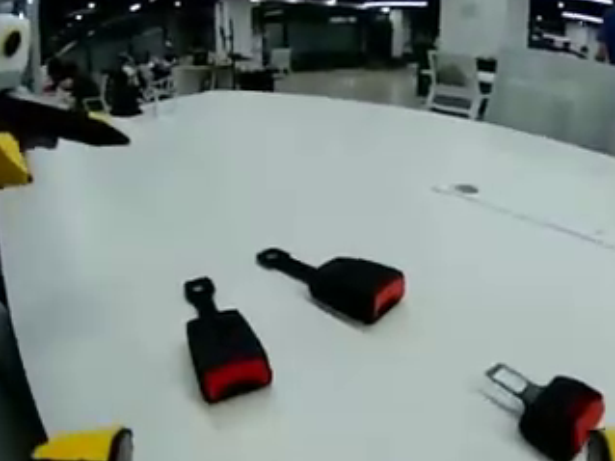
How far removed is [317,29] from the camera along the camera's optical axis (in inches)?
243.50

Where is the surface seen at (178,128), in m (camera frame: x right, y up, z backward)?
(-0.369, 0.292, -1.095)

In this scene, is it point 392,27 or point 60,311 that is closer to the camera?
point 60,311

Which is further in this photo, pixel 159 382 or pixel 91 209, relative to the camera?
pixel 91 209

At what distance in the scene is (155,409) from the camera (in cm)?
24.2

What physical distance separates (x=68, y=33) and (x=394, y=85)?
5.35 metres

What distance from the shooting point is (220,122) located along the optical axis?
1131 mm

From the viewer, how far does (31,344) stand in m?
0.30

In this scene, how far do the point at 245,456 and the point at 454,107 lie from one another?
3.13 metres

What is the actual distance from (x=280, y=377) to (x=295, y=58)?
6.62 meters

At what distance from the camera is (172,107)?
1.51 meters

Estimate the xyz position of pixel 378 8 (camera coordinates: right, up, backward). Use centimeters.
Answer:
(109.2, 366.0, -590.7)

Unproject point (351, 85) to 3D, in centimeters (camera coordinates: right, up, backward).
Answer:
(61.8, 212.1, -567.1)

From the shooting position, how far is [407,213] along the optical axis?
0.51 m

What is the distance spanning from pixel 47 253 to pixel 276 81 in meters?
5.96

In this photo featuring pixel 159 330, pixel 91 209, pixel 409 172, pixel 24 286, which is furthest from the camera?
pixel 409 172

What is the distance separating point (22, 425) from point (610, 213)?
0.77 metres

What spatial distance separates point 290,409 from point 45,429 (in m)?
0.18

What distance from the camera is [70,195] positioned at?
64.3 cm

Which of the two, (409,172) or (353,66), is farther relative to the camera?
(353,66)

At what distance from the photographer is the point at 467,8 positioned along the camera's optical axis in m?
4.80

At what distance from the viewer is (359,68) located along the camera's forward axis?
6197 millimetres

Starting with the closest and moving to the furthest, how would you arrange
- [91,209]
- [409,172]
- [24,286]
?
[24,286] → [91,209] → [409,172]
